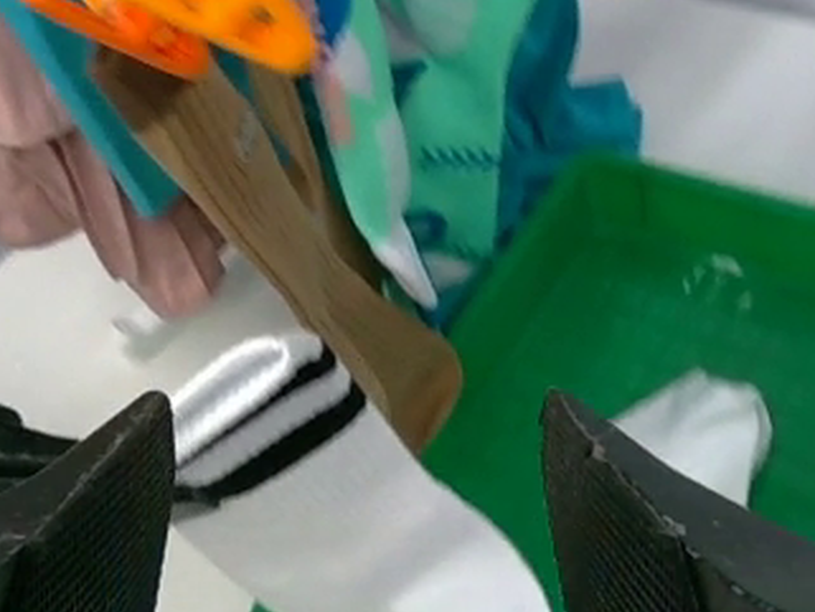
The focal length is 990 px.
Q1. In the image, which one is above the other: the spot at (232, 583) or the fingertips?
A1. In the image, the fingertips are above the spot at (232, 583).

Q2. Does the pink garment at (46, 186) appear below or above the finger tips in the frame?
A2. In the frame, the pink garment at (46, 186) is above the finger tips.

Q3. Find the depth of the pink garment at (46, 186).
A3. Approximately 52.0 cm.

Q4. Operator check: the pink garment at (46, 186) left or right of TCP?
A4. Left, that's it.

